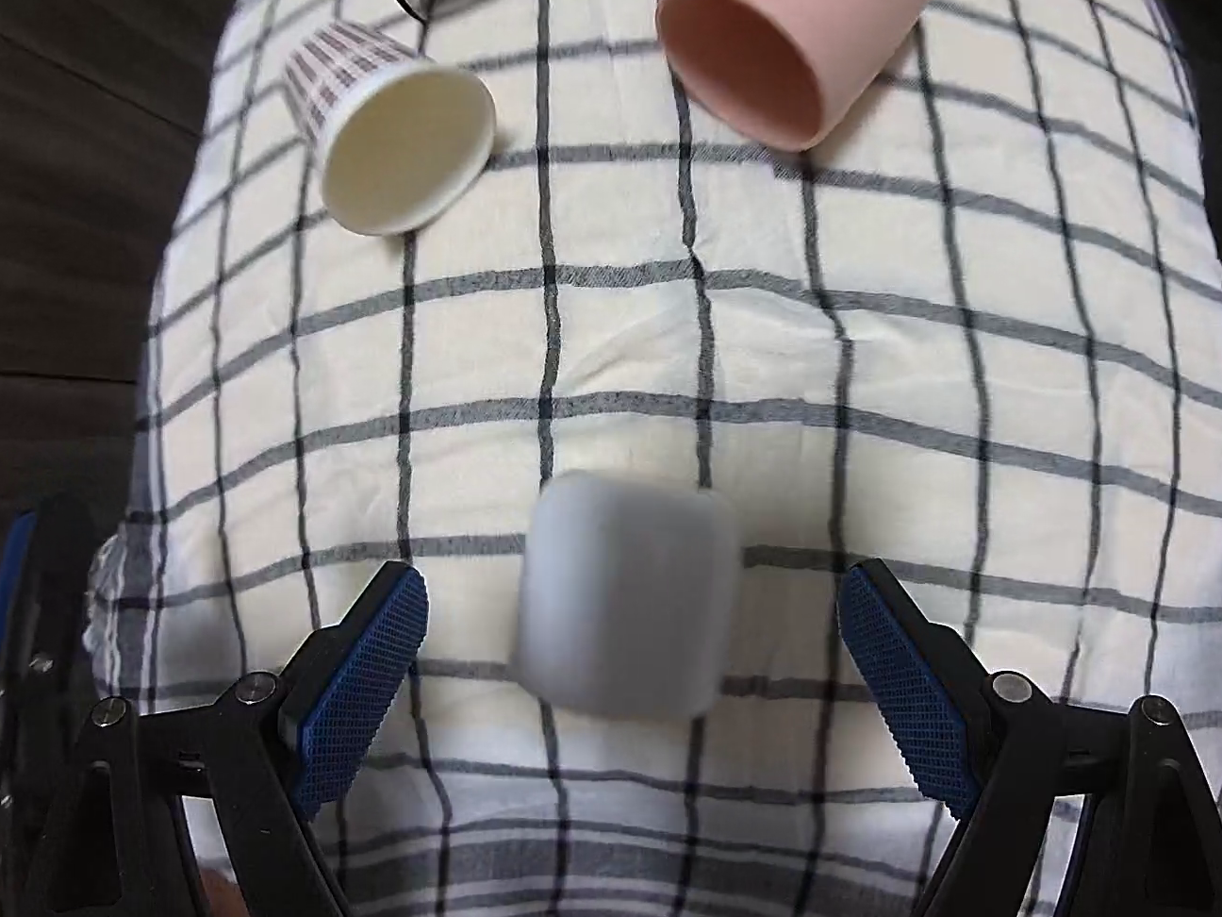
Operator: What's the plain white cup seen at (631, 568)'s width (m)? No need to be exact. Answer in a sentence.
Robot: I'd estimate 0.08 meters.
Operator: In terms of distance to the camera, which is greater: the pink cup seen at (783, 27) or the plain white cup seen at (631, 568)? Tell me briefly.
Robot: Looks like the plain white cup.
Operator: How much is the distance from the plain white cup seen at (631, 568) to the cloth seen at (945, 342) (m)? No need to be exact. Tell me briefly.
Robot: About 0.14 meters.
